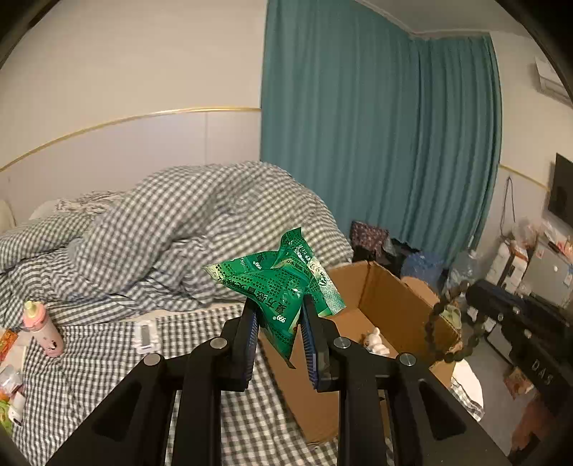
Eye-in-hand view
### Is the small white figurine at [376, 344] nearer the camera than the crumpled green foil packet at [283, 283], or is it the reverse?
The crumpled green foil packet

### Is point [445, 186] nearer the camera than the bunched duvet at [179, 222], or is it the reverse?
The bunched duvet at [179, 222]

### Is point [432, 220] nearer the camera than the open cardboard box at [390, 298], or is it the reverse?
The open cardboard box at [390, 298]

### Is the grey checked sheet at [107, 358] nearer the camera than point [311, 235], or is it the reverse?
The grey checked sheet at [107, 358]

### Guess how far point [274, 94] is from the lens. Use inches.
46.3 inches

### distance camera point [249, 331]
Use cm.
8.9 centimeters

